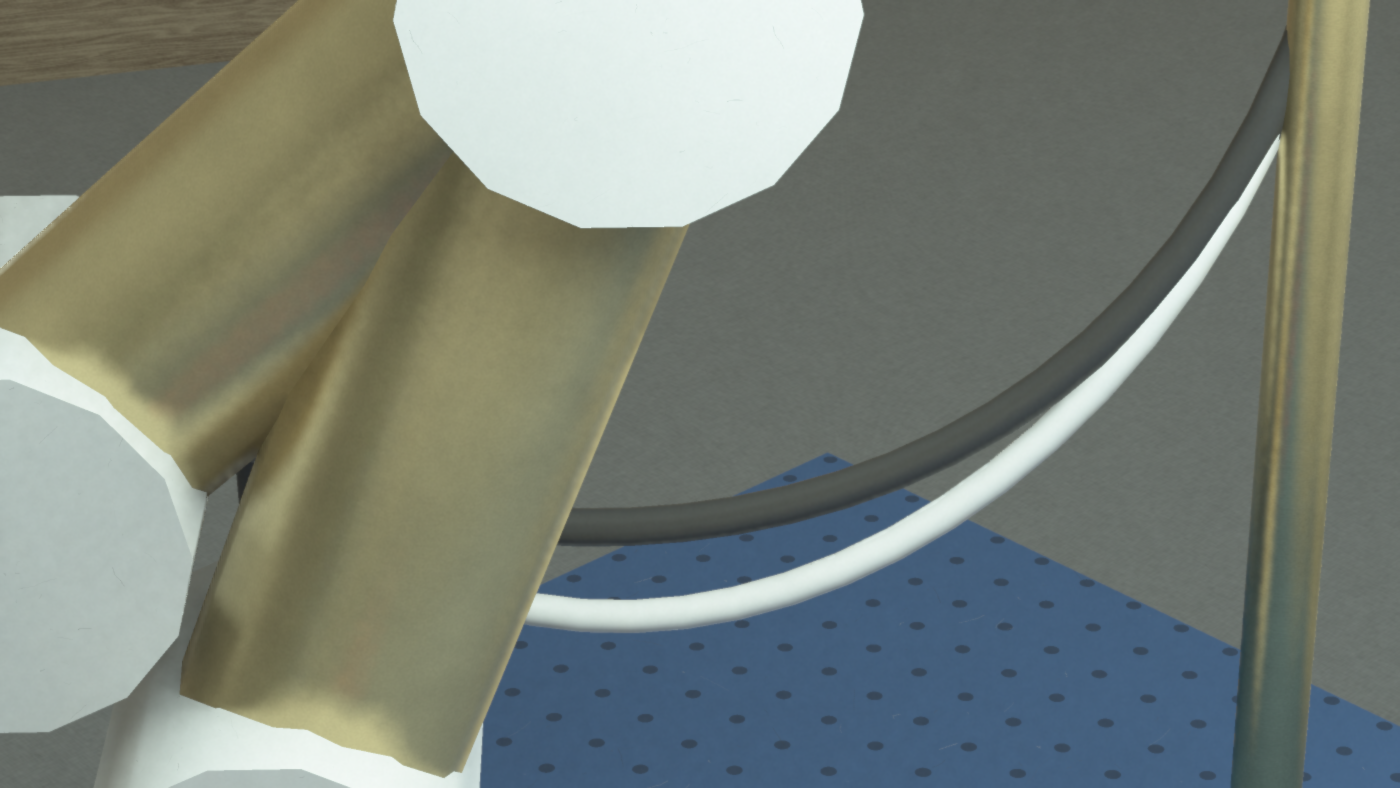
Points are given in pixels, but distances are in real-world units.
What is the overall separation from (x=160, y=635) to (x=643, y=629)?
25.6 centimetres

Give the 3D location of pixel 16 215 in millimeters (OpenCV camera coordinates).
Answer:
(-191, -50, 912)

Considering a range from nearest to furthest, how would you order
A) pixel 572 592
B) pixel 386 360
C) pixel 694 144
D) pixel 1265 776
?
pixel 694 144, pixel 386 360, pixel 1265 776, pixel 572 592

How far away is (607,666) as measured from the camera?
1342mm

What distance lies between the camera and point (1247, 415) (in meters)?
3.08

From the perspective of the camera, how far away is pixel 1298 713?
104.7 centimetres

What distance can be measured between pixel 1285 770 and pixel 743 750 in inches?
11.33

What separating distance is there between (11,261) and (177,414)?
0.07 meters

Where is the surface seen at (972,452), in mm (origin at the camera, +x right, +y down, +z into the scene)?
(86, 18, 1029)

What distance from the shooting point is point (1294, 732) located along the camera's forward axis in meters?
1.05

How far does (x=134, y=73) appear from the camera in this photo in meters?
3.91

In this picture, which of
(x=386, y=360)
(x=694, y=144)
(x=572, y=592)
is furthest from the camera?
(x=572, y=592)

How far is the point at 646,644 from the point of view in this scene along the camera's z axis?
1.36 metres

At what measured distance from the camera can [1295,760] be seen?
1.05m

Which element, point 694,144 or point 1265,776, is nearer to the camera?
point 694,144

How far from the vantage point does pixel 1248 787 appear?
1.06 meters

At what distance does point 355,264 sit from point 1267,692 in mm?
376

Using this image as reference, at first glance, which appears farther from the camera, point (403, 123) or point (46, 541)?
point (46, 541)

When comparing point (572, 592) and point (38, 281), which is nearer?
point (38, 281)

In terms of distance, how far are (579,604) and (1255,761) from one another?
22.7 centimetres

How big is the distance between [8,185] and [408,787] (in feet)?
9.36

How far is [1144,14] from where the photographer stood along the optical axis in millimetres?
4043

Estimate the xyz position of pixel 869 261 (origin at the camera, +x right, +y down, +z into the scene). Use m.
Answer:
(0.177, -0.138, 3.402)
